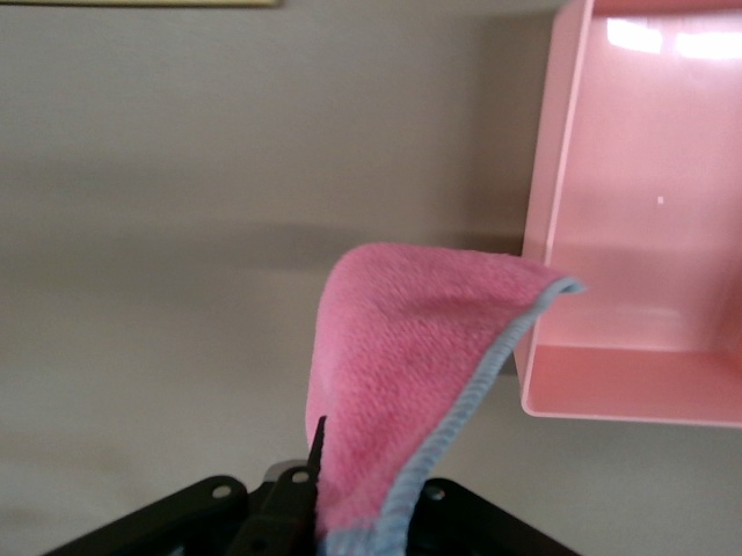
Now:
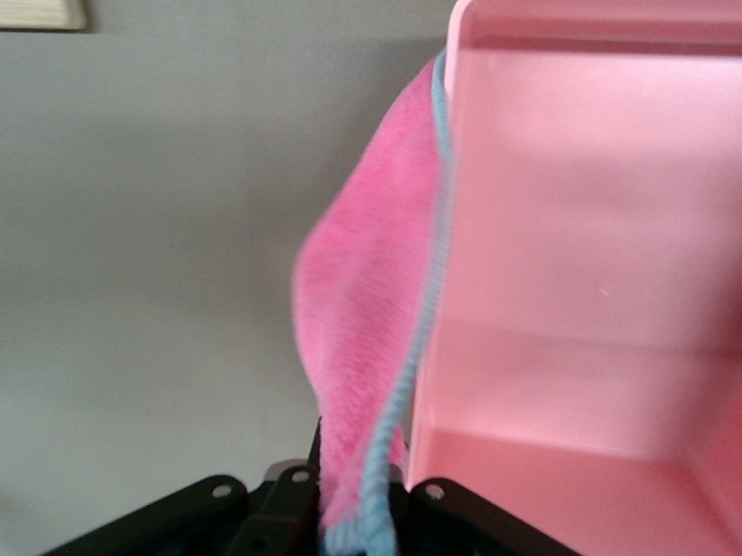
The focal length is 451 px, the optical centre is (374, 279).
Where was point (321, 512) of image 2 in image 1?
on the gripper
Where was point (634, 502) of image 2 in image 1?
[698, 376]
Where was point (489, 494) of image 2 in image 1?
[588, 378]
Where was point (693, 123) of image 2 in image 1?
out of view
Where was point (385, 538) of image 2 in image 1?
on the gripper
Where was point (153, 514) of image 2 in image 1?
on the gripper
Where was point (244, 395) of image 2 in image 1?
hidden
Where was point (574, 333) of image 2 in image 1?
[643, 246]
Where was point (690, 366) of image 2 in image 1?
[730, 268]
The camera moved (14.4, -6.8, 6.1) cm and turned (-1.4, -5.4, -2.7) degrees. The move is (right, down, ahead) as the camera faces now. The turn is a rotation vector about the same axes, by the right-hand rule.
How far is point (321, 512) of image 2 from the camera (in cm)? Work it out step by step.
In image 1: it moves with the camera, so can't triangulate
Depth ≈ 11.1 cm
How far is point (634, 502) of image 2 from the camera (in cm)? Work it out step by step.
In image 1: (698, 376)
Lens distortion: small
Corrected for the turn = (698, 376) rotated by (1.4, 5.4, 2.7) degrees = (760, 389)
Parallax in x = 760 − 634 = 126 px
Pixels from centre = 760 − 374 = 386 px
Depth = (focal length × move right − pixels from centre × move ahead) ÷ parallax = (451 × 14.4 − 386 × 6.1) ÷ 126 = (6494.4 − 2354.6) ÷ 126 = 4139.8 ÷ 126 = 32.9 cm
